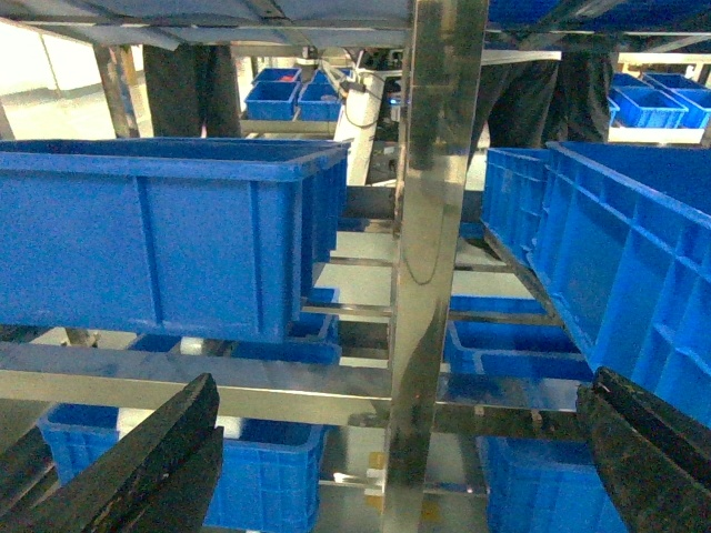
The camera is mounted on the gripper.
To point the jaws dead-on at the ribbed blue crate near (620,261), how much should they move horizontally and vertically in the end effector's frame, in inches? 7.8 inches to the right and 4.1 inches down
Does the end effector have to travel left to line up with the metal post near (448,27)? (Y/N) N
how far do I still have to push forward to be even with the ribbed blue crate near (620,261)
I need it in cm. 24.4 centimeters
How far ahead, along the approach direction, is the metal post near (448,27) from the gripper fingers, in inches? 8.4 inches
